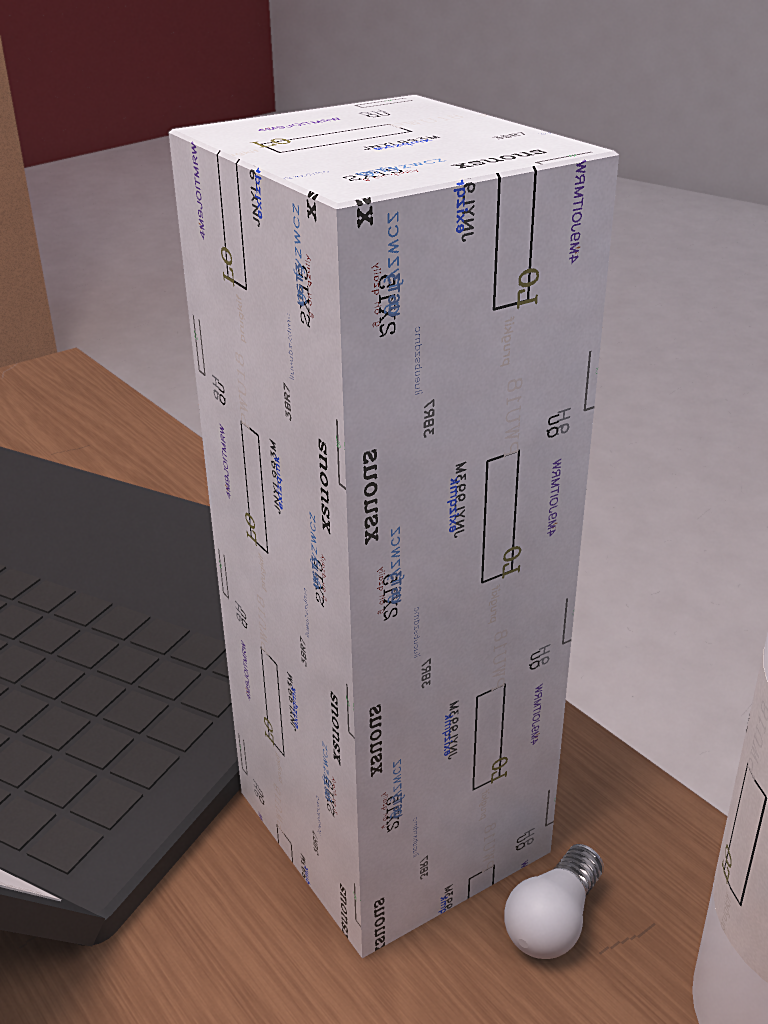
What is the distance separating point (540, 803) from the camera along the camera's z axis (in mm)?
325

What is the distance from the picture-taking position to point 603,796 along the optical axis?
0.362m

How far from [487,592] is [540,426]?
0.044 metres

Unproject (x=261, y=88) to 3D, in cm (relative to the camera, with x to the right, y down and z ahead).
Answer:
(-49.8, -172.0, 444.2)

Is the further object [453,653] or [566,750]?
[566,750]

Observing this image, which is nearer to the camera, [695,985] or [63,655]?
[695,985]

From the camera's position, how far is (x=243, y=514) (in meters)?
0.285

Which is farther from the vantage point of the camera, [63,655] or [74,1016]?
[63,655]

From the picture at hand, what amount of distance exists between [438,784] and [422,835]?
1.7cm

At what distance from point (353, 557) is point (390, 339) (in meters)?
0.050

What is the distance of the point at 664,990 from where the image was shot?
30.1cm

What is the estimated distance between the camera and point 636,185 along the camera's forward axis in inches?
138.12

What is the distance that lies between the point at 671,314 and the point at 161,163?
6.786 ft

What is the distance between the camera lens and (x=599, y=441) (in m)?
2.020

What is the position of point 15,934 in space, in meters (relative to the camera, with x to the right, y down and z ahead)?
(-0.107, 0.123, 0.319)

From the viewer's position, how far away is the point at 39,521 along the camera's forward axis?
49.1 centimetres

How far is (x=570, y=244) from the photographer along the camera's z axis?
0.234 m
